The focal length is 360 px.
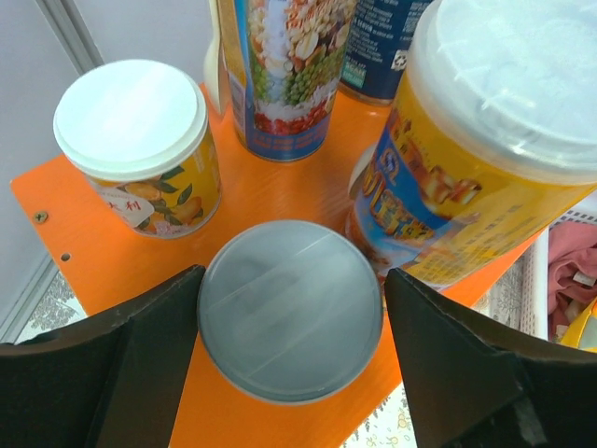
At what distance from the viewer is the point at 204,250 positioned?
0.699ft

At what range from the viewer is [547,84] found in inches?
3.33

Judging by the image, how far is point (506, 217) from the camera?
0.103 meters

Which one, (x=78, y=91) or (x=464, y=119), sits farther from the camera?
(x=78, y=91)

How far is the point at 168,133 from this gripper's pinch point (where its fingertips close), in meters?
0.082

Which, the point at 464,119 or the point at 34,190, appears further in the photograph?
the point at 34,190

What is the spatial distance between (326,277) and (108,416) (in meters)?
0.079

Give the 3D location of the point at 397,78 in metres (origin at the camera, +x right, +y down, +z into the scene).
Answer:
(0.067, -0.103, 0.248)

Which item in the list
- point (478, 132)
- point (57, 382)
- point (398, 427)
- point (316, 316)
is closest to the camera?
point (57, 382)

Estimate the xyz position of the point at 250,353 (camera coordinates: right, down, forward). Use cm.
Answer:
(-1.7, 4.2, 12.2)

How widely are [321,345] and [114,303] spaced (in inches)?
5.12

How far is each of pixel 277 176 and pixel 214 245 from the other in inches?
2.43

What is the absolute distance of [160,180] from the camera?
0.162 meters

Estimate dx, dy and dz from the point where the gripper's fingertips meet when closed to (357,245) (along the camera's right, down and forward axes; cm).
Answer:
(3.0, -1.1, 1.7)

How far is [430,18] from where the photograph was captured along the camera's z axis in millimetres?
94

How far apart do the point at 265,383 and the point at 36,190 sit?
19.7cm

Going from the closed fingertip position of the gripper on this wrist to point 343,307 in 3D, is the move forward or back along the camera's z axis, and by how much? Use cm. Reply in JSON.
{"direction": "back", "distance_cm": 2.0}

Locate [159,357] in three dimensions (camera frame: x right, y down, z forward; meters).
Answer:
(-0.040, 0.036, 0.102)

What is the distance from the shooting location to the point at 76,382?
0.065m

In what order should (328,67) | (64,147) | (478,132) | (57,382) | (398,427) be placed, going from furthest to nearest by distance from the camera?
1. (398,427)
2. (328,67)
3. (64,147)
4. (478,132)
5. (57,382)

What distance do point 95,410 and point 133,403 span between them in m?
0.017

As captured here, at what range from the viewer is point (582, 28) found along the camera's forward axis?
93mm

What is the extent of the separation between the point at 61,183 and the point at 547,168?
0.251 metres

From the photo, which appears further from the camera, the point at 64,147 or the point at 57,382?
the point at 64,147

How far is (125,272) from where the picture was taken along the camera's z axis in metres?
0.203

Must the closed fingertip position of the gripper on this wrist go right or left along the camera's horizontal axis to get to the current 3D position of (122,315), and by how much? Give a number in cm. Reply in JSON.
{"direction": "left", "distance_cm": 4.2}

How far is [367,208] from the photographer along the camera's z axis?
0.143 metres
